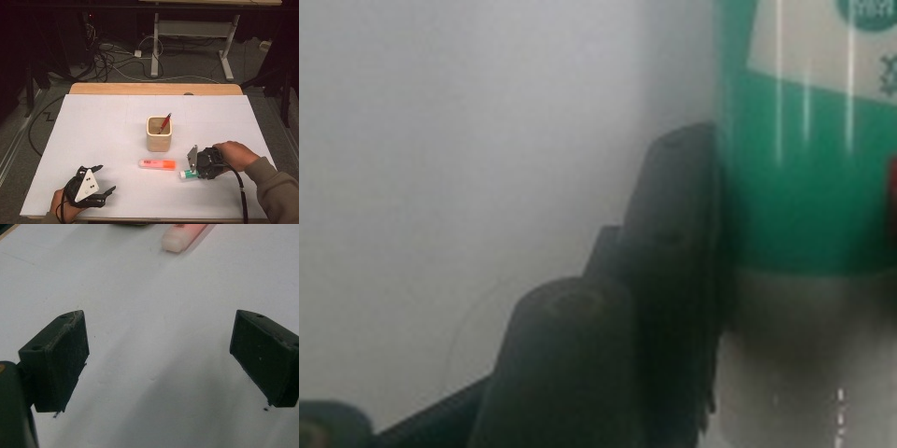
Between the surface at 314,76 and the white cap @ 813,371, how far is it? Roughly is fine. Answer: about 8 centimetres
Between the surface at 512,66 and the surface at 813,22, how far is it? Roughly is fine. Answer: about 5 centimetres
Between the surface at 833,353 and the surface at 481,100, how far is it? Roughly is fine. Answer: about 6 centimetres
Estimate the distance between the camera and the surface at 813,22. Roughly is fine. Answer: about 7 centimetres
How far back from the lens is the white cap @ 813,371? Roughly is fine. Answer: about 9 centimetres
